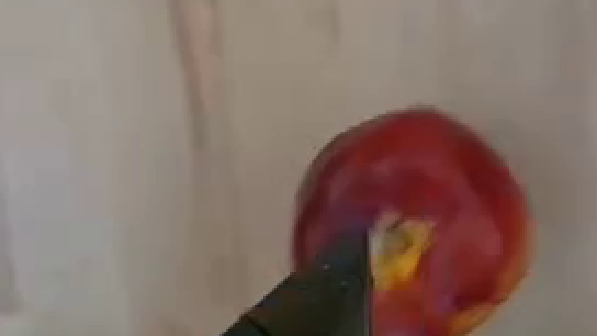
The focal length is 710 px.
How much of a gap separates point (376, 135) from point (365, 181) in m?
0.016

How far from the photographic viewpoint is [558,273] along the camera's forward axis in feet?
0.862

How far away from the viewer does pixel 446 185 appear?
19.3cm

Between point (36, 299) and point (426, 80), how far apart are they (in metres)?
0.180

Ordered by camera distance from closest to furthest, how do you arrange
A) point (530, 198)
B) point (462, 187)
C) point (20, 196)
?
1. point (462, 187)
2. point (530, 198)
3. point (20, 196)

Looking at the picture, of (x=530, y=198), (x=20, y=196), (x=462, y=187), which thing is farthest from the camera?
(x=20, y=196)

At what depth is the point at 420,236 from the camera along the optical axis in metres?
0.192

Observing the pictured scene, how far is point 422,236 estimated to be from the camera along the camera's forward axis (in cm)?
19.2

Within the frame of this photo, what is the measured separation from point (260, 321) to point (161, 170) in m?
0.231

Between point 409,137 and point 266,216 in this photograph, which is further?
point 266,216

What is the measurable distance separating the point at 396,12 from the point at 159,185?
116 millimetres

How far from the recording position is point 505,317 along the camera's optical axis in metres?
0.268

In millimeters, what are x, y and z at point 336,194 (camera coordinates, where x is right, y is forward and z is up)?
(11, 202, -7)

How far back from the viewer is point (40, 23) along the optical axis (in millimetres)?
313

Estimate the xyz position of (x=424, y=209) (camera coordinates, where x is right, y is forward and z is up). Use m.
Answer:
(0.035, 0.192, -0.011)

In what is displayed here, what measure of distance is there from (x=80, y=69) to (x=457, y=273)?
0.187 m

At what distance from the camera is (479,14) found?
0.880 ft

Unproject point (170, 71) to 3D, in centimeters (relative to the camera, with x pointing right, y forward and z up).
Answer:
(-4.9, 30.0, 3.9)

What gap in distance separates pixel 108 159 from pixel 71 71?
38mm

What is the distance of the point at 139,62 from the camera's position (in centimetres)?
30.3

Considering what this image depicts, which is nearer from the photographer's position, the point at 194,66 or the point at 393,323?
the point at 393,323

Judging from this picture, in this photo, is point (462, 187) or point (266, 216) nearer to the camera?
point (462, 187)

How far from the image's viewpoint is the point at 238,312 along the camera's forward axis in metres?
0.294
